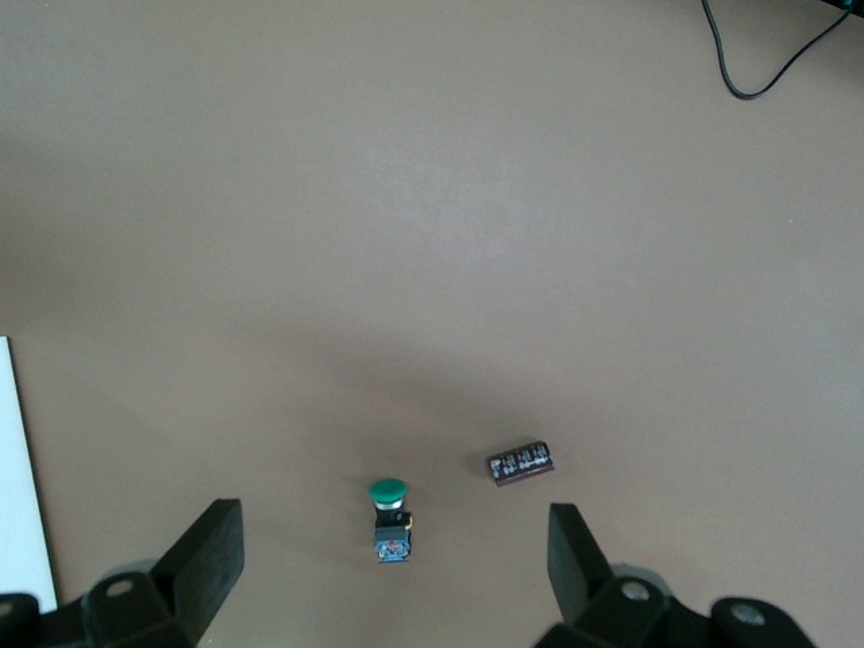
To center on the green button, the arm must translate left.
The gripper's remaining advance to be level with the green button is 35.3cm.
